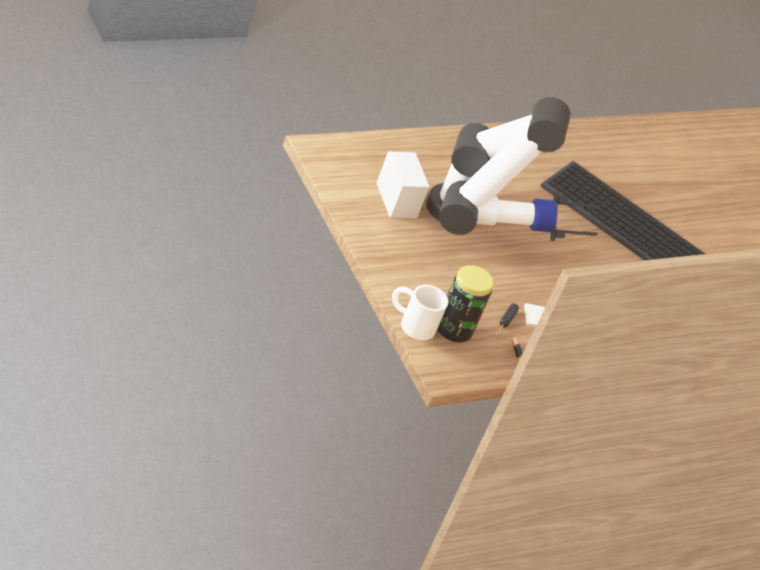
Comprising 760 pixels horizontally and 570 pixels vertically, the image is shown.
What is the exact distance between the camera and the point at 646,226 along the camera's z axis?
4.18 metres

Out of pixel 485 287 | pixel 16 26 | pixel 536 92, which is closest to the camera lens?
pixel 485 287

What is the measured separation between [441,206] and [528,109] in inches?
70.49

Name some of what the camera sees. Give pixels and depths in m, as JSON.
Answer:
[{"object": "battery", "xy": [516, 348], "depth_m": 3.786}, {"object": "box", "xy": [402, 185], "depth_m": 3.927}]

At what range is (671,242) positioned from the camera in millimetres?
4163

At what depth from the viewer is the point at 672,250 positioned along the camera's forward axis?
13.598 feet

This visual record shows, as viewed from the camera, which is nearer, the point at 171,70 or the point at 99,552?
the point at 99,552

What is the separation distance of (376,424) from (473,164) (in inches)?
36.59

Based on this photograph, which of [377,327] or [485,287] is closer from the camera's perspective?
[485,287]

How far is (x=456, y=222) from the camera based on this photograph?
390.7 cm

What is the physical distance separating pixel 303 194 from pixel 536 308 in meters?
1.39

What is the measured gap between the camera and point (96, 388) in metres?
4.45

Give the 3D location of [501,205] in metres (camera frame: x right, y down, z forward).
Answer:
(0.244, -0.160, 3.931)

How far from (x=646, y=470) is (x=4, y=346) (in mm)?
1557

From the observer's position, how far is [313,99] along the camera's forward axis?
17.936 ft

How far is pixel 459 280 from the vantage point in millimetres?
3684

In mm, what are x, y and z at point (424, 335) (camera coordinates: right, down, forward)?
(86, 96, 3736)

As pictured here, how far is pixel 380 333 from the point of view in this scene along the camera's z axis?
15.926ft
